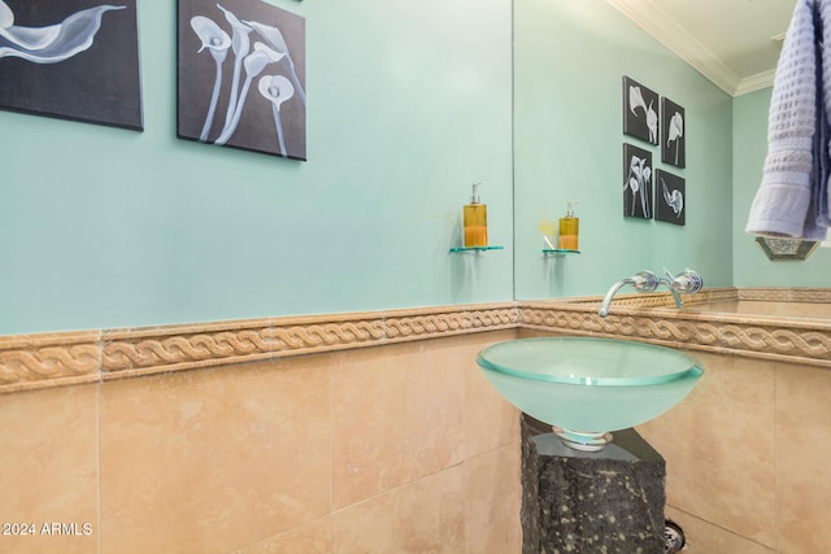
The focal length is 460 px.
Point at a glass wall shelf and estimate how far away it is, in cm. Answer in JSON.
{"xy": [475, 248], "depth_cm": 126.7}
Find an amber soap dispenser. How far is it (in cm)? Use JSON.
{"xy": [475, 221], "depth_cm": 126.9}
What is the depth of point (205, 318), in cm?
92.1
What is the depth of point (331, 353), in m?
1.07
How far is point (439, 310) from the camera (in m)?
1.24
